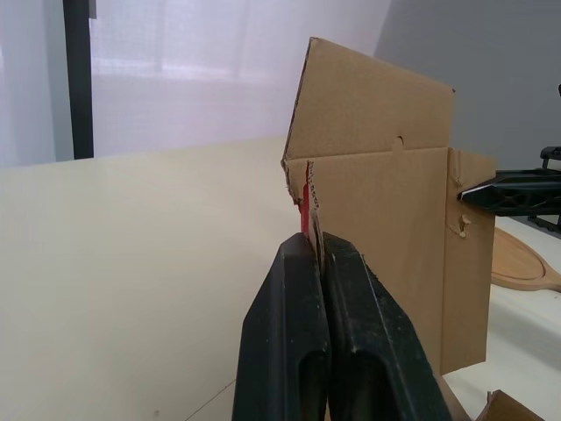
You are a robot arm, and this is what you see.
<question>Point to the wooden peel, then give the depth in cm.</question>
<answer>(526, 264), 50.3 cm</answer>
